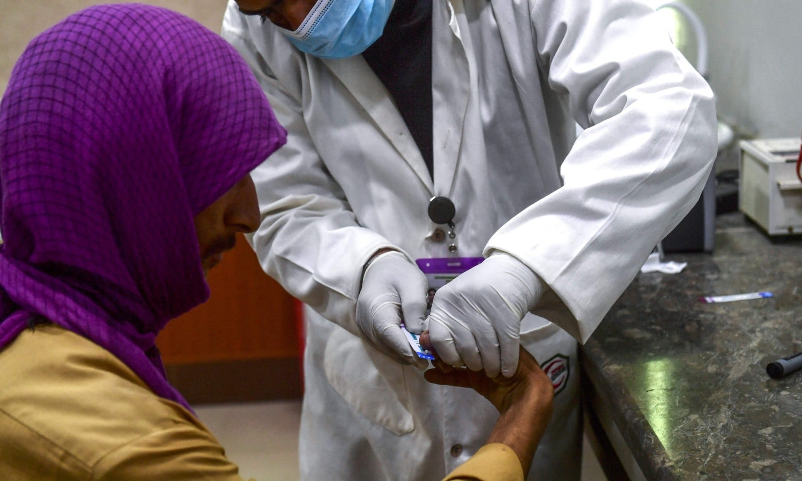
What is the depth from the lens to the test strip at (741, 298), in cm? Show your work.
Edges: (701, 300), (773, 294)
Physical span across the view ≈ 13.5 cm
Apparent span = √((773 − 701)² + (300 − 294)²) = 72 px
Focal length ≈ 700 px
Distance = focal length × physical span / apparent span = 700 × 13.5 / 72 = 131.2 cm
